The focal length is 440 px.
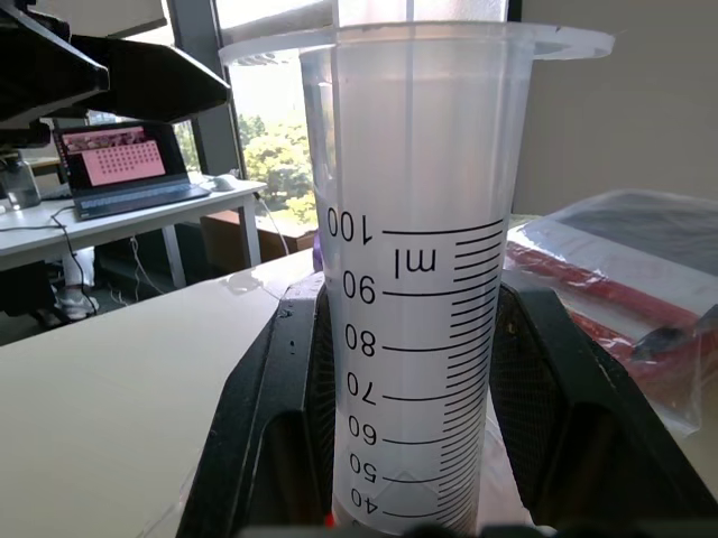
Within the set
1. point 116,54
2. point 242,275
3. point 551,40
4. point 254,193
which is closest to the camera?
point 551,40

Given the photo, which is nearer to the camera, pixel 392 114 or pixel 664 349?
pixel 392 114

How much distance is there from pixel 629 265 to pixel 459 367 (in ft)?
1.021

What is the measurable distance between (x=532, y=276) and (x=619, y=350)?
0.290ft

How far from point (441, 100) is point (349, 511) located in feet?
0.263

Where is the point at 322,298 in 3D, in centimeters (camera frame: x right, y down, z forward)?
(-0.6, 0.5, 8.3)

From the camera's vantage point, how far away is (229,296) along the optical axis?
52.2cm

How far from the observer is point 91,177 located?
1.105 meters

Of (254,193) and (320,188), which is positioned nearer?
(320,188)

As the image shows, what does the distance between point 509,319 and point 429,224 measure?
0.025 meters

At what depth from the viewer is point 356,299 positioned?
0.242 ft

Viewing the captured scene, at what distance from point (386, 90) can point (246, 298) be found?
1.556 feet

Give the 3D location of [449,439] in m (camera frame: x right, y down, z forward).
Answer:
(0.018, 0.031, 0.081)

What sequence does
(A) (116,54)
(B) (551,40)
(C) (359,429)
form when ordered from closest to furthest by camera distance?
(B) (551,40) < (C) (359,429) < (A) (116,54)

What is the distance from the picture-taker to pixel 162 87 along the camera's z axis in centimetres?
16.8

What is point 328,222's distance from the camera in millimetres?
73

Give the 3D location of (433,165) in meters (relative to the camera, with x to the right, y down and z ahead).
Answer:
(0.011, -0.015, 0.063)

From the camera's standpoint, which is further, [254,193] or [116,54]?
[254,193]

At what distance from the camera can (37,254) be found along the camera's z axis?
0.871 metres

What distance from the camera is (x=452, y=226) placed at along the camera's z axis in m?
0.065

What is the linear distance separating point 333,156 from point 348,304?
2.5cm

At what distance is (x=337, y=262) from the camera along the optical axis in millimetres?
75

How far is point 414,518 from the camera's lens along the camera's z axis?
0.086 m
